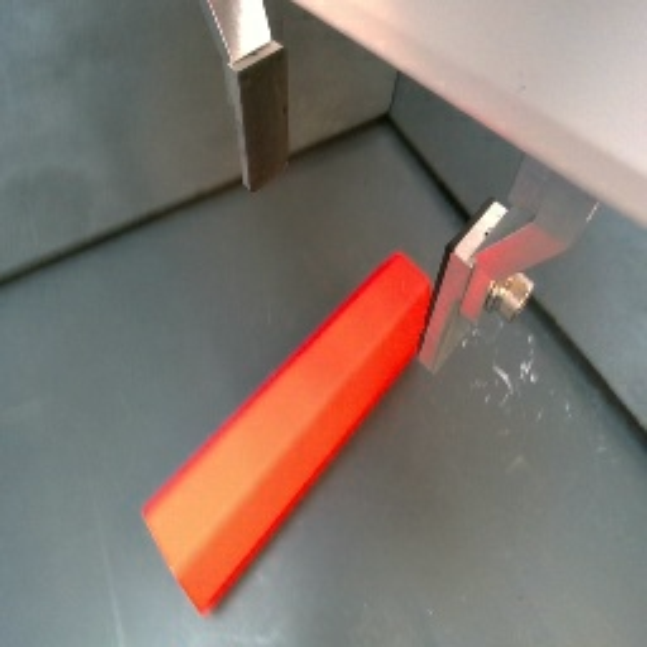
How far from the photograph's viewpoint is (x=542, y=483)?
19.4 centimetres

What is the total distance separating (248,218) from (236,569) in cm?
16.6

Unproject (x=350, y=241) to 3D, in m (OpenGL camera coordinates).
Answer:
(0.022, 0.042, -0.259)

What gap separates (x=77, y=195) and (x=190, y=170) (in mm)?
68

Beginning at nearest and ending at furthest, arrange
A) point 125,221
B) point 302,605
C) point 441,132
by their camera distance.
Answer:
point 302,605, point 125,221, point 441,132

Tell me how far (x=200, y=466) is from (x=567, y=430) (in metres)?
0.185

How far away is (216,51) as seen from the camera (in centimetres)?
25.2

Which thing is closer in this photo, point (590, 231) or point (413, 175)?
point (590, 231)

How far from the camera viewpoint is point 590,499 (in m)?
0.191

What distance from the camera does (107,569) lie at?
0.557 ft

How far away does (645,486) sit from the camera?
195 millimetres

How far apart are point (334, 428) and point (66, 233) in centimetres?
18.6

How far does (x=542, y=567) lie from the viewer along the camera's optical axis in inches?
6.97

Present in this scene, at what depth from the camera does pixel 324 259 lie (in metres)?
0.252

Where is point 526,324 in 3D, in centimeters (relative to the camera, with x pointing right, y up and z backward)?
(12.6, 0.1, -23.6)

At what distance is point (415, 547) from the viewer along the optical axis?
179 millimetres

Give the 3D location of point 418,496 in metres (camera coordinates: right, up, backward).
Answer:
(0.049, -0.061, -0.189)

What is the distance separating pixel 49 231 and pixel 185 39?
121mm

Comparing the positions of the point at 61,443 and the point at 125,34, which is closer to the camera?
the point at 61,443

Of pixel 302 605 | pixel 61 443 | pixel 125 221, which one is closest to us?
pixel 302 605

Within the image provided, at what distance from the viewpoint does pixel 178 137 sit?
252 millimetres

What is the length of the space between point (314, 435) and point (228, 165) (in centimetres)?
16.4

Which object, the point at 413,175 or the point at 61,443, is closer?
the point at 61,443
